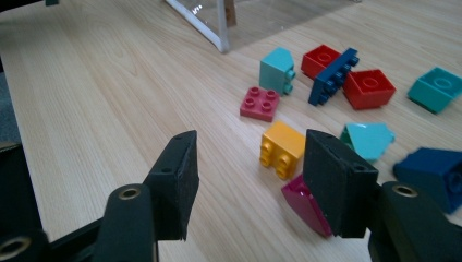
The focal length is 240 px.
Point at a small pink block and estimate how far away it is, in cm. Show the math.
Pixel: (260, 103)
Endpoints: (243, 100), (277, 108)
Size in pixels = √((277 - 243)² + (108 - 100)²) = 35 px
Actual size ≈ 3.2 cm
Distance from the camera = focal length · actual size / size in pixels = 240 · 3.2 / 35 = 21.9 cm
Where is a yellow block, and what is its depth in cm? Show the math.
Pixel: (282, 149)
Endpoints: (262, 135), (299, 161)
Size in pixels = √((299 - 262)² + (161 - 135)²) = 45 px
Actual size ≈ 3.2 cm
Distance from the camera = focal length · actual size / size in pixels = 240 · 3.2 / 45 = 17.1 cm
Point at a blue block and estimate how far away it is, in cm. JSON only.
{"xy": [332, 76], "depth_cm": 21.4}
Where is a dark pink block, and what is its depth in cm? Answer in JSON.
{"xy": [304, 205], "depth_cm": 15.2}
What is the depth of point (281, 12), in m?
0.352
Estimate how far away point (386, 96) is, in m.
0.211
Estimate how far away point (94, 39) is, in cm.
33.1
